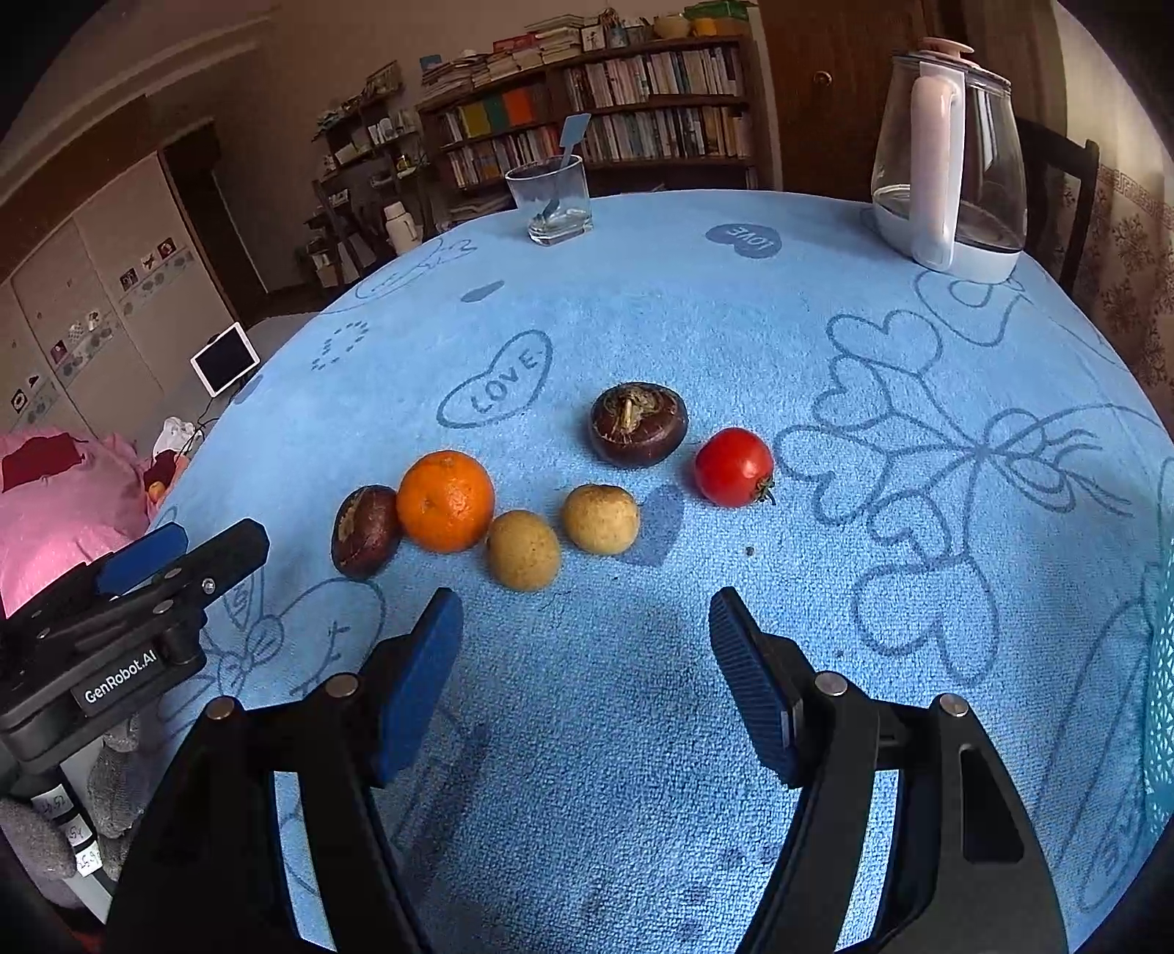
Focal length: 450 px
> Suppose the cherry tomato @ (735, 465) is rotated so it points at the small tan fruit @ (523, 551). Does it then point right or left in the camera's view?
left
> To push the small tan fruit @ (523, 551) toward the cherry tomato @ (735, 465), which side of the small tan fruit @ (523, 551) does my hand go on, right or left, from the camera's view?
left
